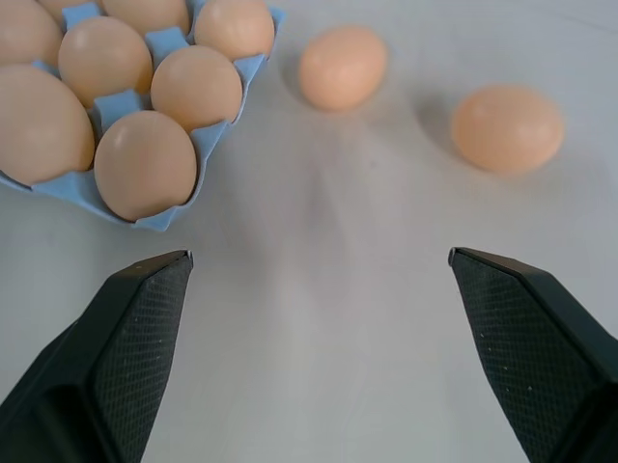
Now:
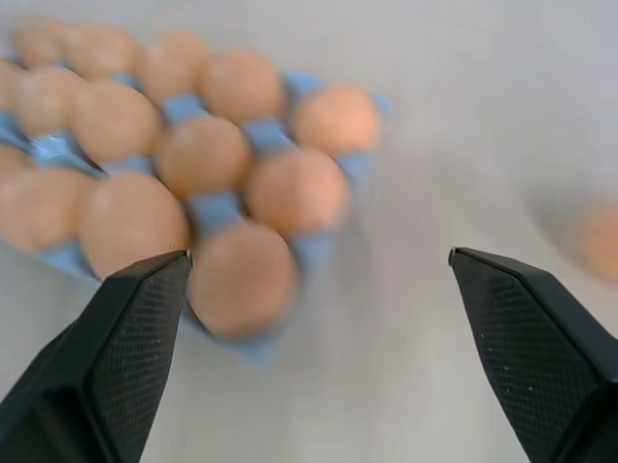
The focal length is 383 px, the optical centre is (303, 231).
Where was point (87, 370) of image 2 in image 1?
on the gripper
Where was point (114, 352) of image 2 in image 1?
on the gripper
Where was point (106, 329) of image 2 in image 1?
on the gripper
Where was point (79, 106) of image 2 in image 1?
out of view
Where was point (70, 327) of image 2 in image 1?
on the gripper
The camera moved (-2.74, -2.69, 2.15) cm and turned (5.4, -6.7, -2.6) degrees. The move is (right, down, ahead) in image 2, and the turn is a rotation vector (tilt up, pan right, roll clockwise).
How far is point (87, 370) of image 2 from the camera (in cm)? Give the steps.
In image 1: it moves with the camera, so can't triangulate
Depth by eye ≈ 5.5 cm
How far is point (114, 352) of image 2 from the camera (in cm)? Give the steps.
In image 1: it moves with the camera, so can't triangulate
Depth by eye ≈ 6.1 cm
